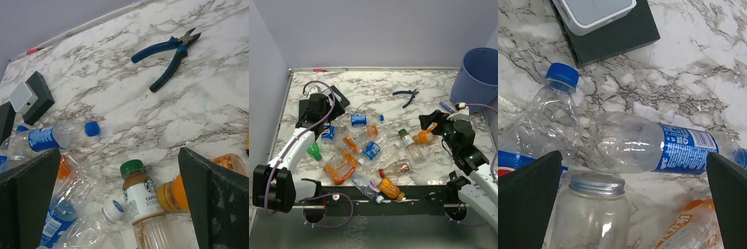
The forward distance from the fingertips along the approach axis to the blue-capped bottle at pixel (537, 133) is 6.1 centimeters.
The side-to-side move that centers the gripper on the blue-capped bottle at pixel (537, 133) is 9.4 centimeters left.
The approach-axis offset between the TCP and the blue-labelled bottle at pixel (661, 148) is 5.8 centimeters.
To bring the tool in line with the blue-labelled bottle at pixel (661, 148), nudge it right.
